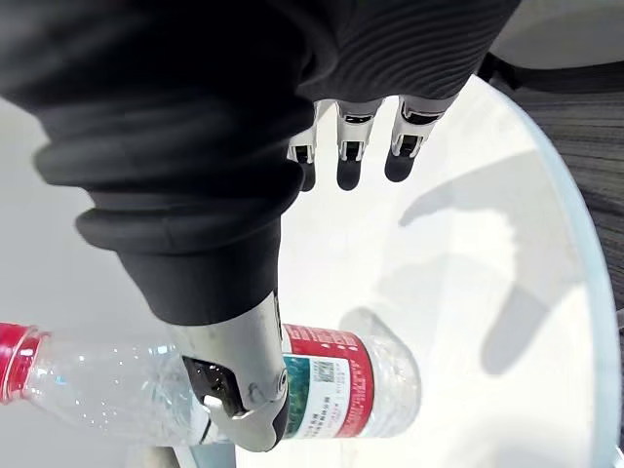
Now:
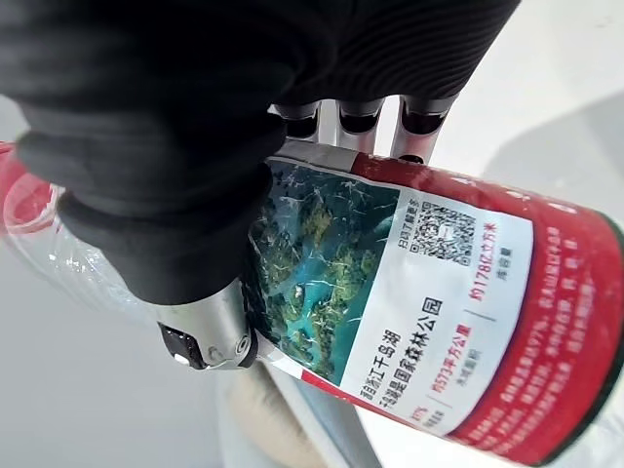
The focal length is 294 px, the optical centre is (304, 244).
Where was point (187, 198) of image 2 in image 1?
on the gripper
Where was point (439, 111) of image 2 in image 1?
on the gripper
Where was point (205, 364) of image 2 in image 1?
on the gripper
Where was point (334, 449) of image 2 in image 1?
out of view
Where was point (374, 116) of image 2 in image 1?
on the gripper
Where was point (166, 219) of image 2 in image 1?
on the gripper
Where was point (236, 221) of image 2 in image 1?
on the gripper
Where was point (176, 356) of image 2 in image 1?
on the gripper
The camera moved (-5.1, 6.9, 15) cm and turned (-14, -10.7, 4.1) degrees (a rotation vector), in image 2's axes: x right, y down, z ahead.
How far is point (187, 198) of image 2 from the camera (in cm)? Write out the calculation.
Match in image 1: it moves with the camera, so can't triangulate
Depth by eye ≈ 4.8 cm
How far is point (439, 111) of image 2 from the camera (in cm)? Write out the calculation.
Match in image 1: it moves with the camera, so can't triangulate
Depth by eye ≈ 9.9 cm
